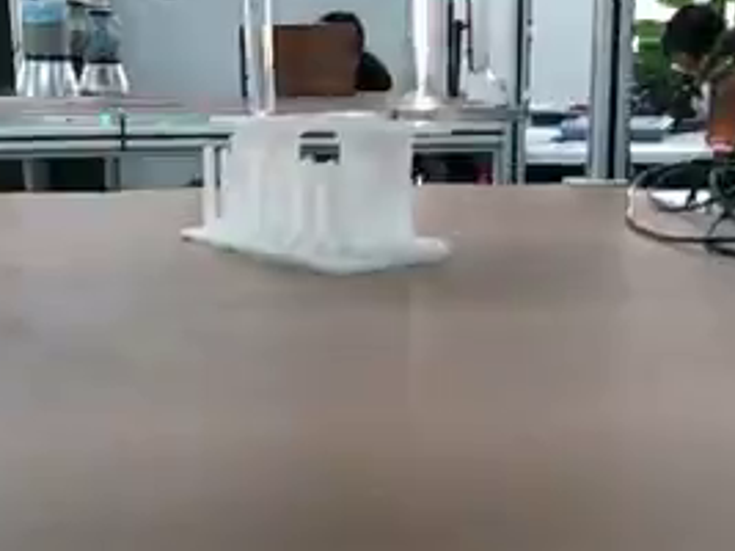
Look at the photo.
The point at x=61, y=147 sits 189.0 cm from the camera.
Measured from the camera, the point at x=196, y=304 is 64.0 cm away.
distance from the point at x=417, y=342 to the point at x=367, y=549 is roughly 24.9 cm
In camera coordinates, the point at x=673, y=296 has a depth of 66.0 cm.
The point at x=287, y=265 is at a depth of 77.4 cm.
